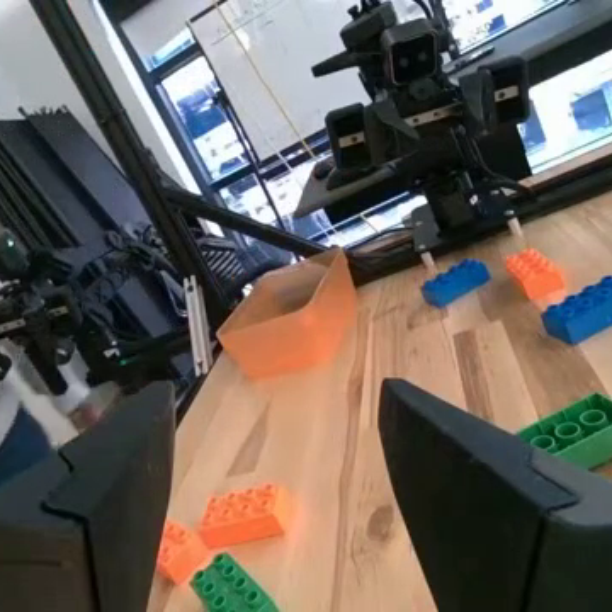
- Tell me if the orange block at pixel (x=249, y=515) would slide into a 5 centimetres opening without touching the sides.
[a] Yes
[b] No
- a
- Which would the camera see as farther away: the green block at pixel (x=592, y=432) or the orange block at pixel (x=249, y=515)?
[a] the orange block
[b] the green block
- a
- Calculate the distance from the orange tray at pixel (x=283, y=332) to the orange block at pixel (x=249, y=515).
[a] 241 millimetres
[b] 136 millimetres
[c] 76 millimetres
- a
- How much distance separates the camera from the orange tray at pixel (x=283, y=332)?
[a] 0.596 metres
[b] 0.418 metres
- a
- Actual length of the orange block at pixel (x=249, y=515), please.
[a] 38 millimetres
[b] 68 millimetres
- b
